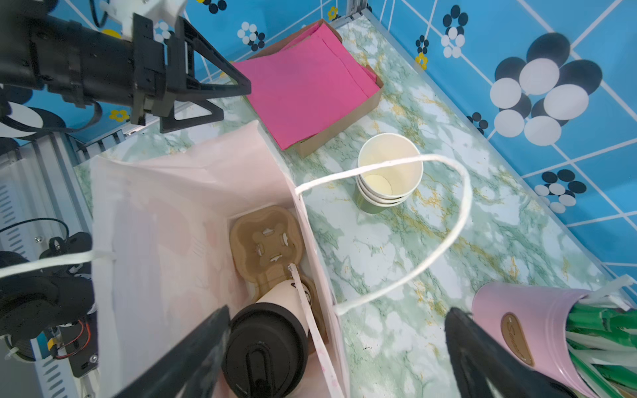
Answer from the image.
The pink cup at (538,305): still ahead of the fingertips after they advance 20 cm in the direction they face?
no

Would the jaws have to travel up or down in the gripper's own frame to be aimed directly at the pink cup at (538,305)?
down

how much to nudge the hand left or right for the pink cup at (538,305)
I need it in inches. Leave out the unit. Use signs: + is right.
9.9

